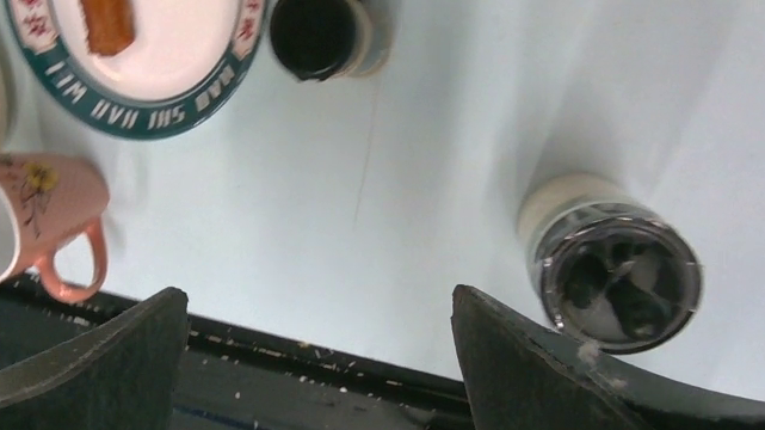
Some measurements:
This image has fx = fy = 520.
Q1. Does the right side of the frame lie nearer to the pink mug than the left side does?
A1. No.

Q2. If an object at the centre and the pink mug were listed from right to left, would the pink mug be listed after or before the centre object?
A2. After.

